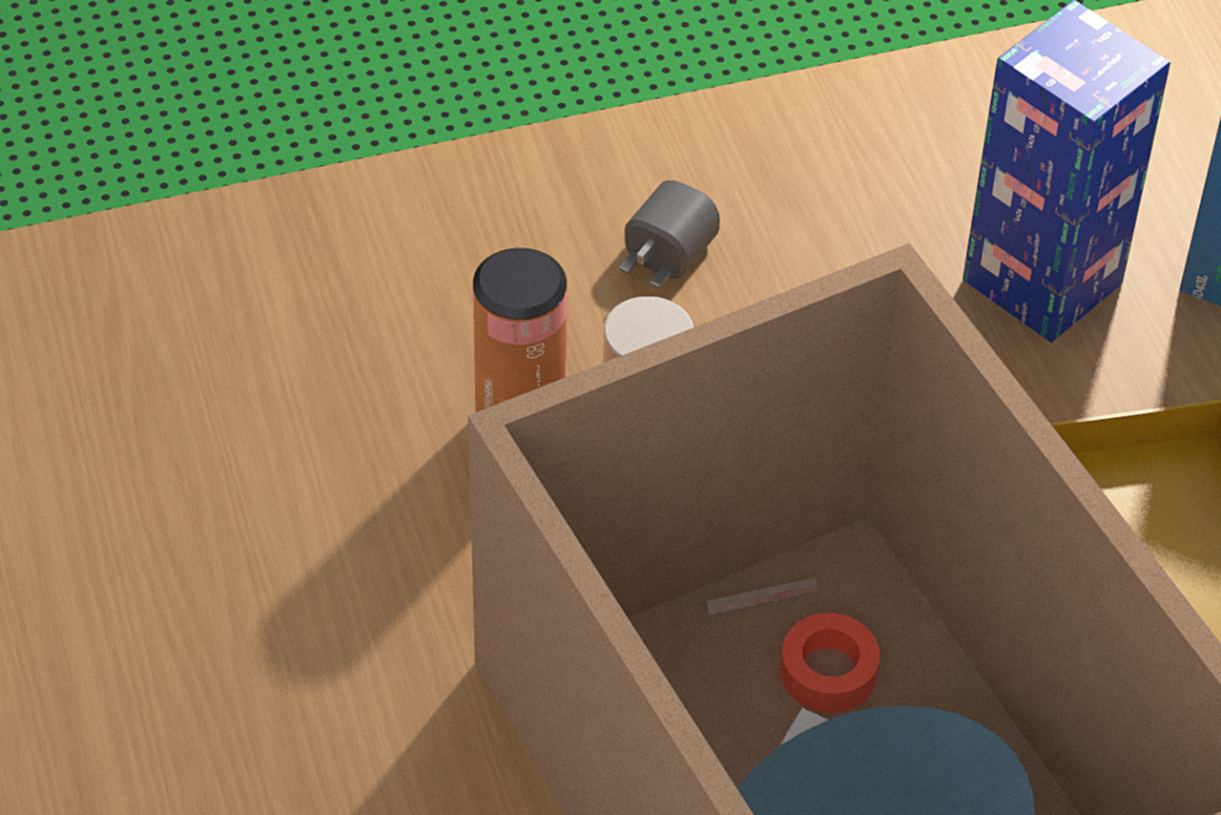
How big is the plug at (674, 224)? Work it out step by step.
Physical size ~ 5.9 cm
Edge pixels: (642, 264), (701, 193)
Size in the image = sqrt((701 - 642)**2 + (264 - 193)**2) = 92 px
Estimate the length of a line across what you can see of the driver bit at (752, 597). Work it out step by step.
Physical size ~ 6.6 cm
Edge pixels: (704, 608), (817, 584)
Size in the image = sqrt((817 - 704)**2 + (608 - 584)**2) = 116 px
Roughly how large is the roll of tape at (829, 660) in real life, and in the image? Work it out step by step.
Physical size ~ 5.7 cm
Edge pixels: (823, 711), (835, 614)
Size in the image = sqrt((835 - 823)**2 + (711 - 614)**2) = 98 px
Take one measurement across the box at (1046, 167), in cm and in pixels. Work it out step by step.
Physical size ~ 10.0 cm
Edge pixels: (982, 153), (1142, 188)
Size in the image = sqrt((1142 - 982)**2 + (188 - 153)**2) = 164 px
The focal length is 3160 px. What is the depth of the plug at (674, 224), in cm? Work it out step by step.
Depth = focal length * physical size / size in the image = 3160 * 5.9 / 92 = 202.7 cm
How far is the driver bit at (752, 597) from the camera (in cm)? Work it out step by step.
Depth = focal length * physical size / size in the image = 3160 * 6.6 / 116 = 179.8 cm
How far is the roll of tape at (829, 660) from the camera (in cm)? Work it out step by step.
Depth = focal length * physical size / size in the image = 3160 * 5.7 / 98 = 183.8 cm
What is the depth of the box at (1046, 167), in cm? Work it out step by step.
Depth = focal length * physical size / size in the image = 3160 * 10.0 / 164 = 192.7 cm
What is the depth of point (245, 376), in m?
1.893
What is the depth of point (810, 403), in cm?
171.4
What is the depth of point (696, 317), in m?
1.929
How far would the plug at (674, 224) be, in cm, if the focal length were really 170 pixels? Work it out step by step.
Depth = focal length * physical size / size in the image = 170 * 5.9 / 92 = 10.9 cm
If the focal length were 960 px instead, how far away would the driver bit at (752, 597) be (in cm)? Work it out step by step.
Depth = focal length * physical size / size in the image = 960 * 6.6 / 116 = 54.6 cm
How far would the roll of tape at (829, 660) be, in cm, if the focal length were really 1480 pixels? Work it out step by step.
Depth = focal length * physical size / size in the image = 1480 * 5.7 / 98 = 86.1 cm
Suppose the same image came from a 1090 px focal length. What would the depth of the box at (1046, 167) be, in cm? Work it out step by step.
Depth = focal length * physical size / size in the image = 1090 * 10.0 / 164 = 66.5 cm
